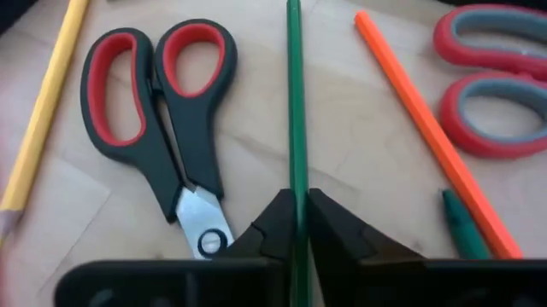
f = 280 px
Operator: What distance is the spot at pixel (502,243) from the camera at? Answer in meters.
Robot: Approx. 0.093 m.
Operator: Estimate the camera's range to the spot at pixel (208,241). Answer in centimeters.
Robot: Approx. 9.9 cm.
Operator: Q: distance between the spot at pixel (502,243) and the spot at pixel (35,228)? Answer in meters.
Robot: Approx. 0.176 m.
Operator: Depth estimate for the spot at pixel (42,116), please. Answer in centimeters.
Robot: Approx. 12.3 cm.
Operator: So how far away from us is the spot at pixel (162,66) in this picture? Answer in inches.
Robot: Approx. 4.8 in.
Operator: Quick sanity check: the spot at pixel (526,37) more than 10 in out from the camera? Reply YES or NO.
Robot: NO.
